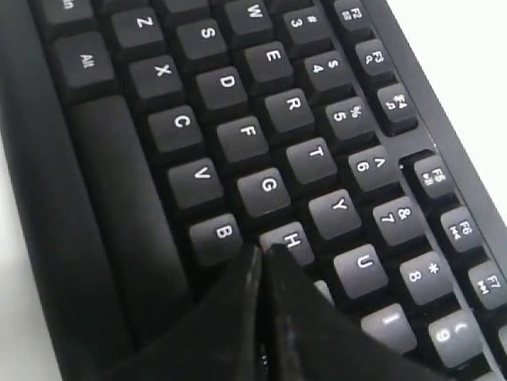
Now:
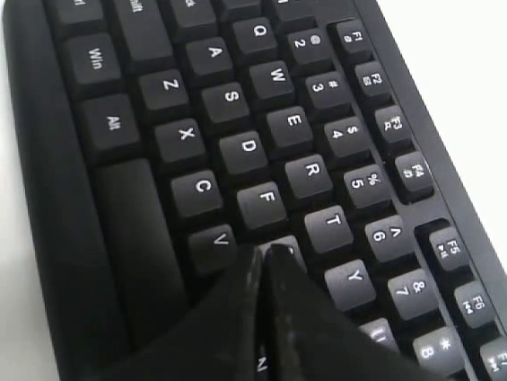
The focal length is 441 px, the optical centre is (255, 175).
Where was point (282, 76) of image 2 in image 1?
[259, 12]
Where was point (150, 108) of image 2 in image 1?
[124, 46]
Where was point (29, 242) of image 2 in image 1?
[7, 186]
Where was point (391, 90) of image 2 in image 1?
[372, 25]
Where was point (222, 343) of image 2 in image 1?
on the gripper
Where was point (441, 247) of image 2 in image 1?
[425, 176]
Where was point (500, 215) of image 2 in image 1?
[488, 152]
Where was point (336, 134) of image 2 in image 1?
[316, 68]
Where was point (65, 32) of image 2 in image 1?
out of view
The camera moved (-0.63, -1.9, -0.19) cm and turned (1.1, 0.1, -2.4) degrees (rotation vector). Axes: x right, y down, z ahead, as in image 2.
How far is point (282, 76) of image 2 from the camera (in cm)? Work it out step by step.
Same point in image 1: (259, 12)
Lens distortion: small
Without the rotation = (259, 12) rotated by (-1.1, -0.1, 2.4) degrees = (265, 22)
Parallax in y = 22 − 76 = -54 px
Pixels from centre = 22 − 175 = -153 px
Depth = (focal length × move down − pixels from centre × move ahead) ÷ parallax = (441 × (-1.9) − (-153) × (-0.19)) ÷ (-54) = (-837.9 − 29.07) ÷ (-54) = -866.97 ÷ (-54) = 16.1 cm
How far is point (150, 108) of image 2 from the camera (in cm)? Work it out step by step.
Same point in image 1: (124, 46)
Lens distortion: small
Without the rotation = (124, 46) rotated by (-1.1, -0.1, 2.4) degrees = (129, 50)
Parallax in y = 50 − 108 = -58 px
Pixels from centre = 50 − 175 = -125 px
Depth = (focal length × move down − pixels from centre × move ahead) ÷ parallax = (441 × (-1.9) − (-125) × (-0.19)) ÷ (-58) = (-837.9 − 23.75) ÷ (-58) = -861.65 ÷ (-58) = 14.9 cm
